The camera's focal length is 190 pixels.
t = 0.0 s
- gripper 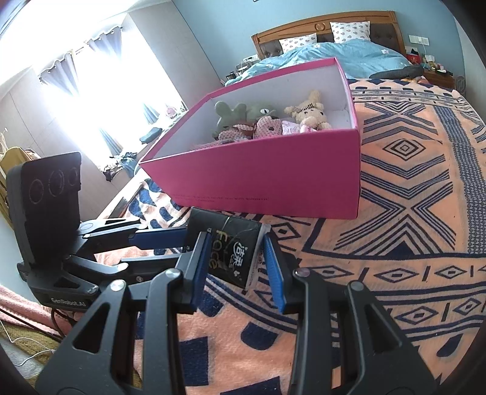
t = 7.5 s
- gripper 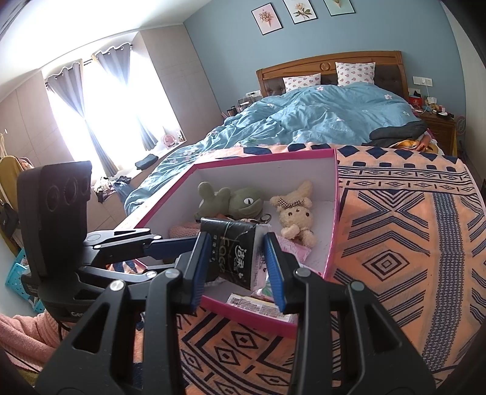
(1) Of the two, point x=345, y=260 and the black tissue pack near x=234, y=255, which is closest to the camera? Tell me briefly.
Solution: Should be the black tissue pack near x=234, y=255.
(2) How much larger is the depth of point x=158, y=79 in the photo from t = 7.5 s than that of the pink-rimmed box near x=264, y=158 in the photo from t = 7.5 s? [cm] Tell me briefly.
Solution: 174.9 cm more distance.
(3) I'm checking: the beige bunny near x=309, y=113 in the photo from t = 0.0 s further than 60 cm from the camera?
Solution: No.
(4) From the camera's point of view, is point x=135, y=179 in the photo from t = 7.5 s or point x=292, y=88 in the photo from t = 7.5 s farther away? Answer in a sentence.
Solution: I'd go with point x=135, y=179 in the photo from t = 7.5 s.
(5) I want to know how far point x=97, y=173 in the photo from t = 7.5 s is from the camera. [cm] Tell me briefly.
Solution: Depth: 191.0 cm.
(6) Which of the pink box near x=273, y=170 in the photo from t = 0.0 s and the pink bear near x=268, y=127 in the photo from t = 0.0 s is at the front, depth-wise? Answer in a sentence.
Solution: The pink box is closer to the camera.
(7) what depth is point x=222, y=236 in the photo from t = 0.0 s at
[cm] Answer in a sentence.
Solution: It's 12.6 cm away.
